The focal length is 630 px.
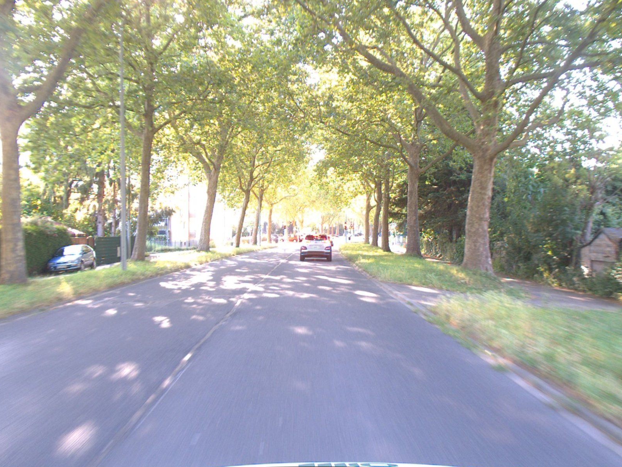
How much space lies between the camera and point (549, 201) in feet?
96.3

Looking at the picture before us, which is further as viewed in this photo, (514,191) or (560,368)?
(514,191)

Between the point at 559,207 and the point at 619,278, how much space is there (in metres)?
7.21

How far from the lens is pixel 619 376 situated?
20.6 feet

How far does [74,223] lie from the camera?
4837 centimetres

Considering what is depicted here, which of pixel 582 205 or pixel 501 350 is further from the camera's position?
pixel 582 205

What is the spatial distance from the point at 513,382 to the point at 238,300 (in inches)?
371

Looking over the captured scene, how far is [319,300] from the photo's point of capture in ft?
50.1

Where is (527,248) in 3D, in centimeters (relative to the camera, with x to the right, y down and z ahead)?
(1114, 75, 3220)

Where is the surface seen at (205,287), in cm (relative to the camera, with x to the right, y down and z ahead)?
(-321, 157, 1923)

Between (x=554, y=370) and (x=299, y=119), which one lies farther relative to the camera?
(x=299, y=119)

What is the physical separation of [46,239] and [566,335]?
30616mm

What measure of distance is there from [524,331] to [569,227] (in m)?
20.3

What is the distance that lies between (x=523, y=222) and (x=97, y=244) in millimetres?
26544

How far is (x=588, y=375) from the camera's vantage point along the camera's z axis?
5982 millimetres

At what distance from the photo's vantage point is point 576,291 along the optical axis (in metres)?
25.7

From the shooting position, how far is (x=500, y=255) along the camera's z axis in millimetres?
37642

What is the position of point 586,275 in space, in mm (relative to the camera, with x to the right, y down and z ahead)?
(11063, 1612, 25191)

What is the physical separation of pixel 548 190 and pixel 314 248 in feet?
41.5

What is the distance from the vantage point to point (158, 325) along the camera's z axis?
1102cm

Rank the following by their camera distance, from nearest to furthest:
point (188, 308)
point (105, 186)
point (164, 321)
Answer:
point (164, 321)
point (188, 308)
point (105, 186)

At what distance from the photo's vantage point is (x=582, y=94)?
28.8 metres

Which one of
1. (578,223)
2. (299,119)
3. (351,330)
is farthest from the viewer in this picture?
(299,119)
